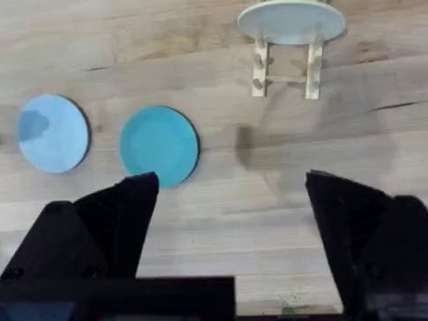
whats closer to the camera point <153, 54> or the cream-white plate at <290, 20>
Use a full sentence. Answer: Between point <153, 54> and the cream-white plate at <290, 20>, the one closer to the camera is the cream-white plate at <290, 20>.
whats closer to the camera the pale blue plate at <52, 133> or the dish rack at <287, 66>
Use a full sentence. Answer: Between the pale blue plate at <52, 133> and the dish rack at <287, 66>, the one closer to the camera is the dish rack.
What's the distance to the teal plate at <160, 147> from the camera position (centimetres)? A rough figure will do. Use a full sentence. Answer: The z-distance from the camera to the teal plate at <160, 147> is 46 cm.
Would you say point <308, 288> sits under 30 cm away from the camera? Answer: no
What's the depth to point <137, 88> (centimetres)? A rough figure will do. Use a full sentence. Answer: The camera sees point <137, 88> at a depth of 46 cm.
Kindly provide the distance between the cream-white plate at <290, 20> and the pale blue plate at <52, 133>. (Unit: centimetres) A rough figure will do. Use a full sentence. Answer: The distance separating the cream-white plate at <290, 20> and the pale blue plate at <52, 133> is roughly 37 cm.
